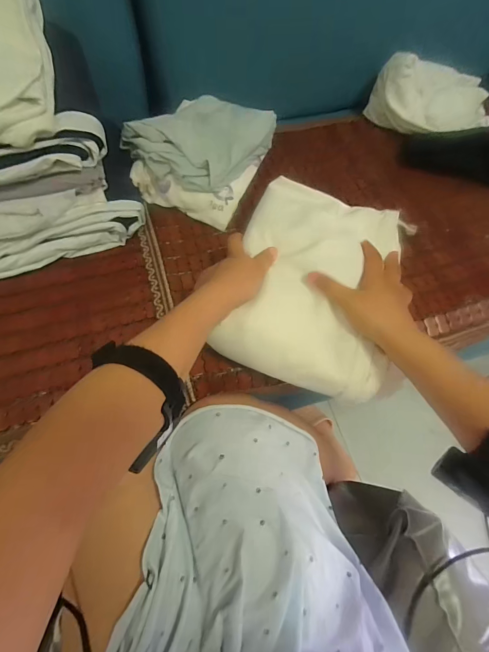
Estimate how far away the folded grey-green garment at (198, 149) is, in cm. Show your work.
Endpoints: (123, 124), (261, 157)
Real size ≈ 22.8 cm
Size in pixels = sqrt((261 - 123)^2 + (157 - 124)^2) = 142 px
Focal length ≈ 350 px
Distance = focal length * real size / size in pixels = 350 * 22.8 / 142 = 56.2 cm
